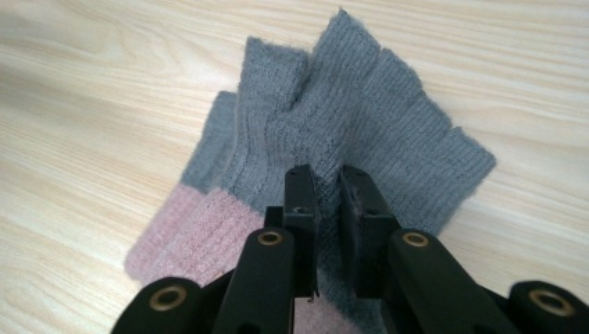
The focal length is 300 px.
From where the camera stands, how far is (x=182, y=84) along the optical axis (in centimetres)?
20.2

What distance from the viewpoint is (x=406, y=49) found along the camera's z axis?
189 mm

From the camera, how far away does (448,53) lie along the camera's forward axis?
0.608ft

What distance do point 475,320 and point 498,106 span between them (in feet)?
0.544

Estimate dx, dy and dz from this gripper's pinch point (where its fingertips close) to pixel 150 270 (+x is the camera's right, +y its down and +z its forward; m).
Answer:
(-0.078, 0.044, 0.033)

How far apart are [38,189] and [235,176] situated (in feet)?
0.568

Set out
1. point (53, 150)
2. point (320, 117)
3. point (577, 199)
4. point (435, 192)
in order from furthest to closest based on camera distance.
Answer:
point (53, 150) > point (577, 199) > point (435, 192) > point (320, 117)

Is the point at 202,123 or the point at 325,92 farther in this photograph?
the point at 202,123

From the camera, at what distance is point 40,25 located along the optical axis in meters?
0.233

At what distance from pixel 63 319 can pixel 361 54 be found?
0.204 metres

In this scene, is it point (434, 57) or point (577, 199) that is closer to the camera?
point (577, 199)

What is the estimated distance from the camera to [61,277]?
173 millimetres

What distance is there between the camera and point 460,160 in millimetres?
113

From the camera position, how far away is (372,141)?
0.108 metres

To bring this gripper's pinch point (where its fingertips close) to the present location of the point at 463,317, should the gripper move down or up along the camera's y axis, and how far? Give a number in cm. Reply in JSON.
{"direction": "down", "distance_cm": 1.7}

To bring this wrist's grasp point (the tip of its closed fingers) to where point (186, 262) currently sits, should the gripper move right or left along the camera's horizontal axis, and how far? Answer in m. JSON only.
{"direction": "left", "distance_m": 0.045}

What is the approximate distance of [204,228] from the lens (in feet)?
0.325

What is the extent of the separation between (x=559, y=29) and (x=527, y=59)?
0.028 metres

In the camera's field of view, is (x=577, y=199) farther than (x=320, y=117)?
Yes

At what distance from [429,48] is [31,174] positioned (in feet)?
0.880

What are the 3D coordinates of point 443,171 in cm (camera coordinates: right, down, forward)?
(5.6, 0.2, 11.2)

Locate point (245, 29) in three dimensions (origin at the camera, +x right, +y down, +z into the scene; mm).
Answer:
(-34, -95, 208)

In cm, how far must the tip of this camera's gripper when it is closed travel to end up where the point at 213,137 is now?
8.9

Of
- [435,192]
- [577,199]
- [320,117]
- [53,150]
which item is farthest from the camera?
[53,150]

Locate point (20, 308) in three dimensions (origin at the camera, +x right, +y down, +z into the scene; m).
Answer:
(-0.155, 0.080, 0.170)

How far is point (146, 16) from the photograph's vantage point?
0.223m

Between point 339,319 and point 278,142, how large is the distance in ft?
0.171
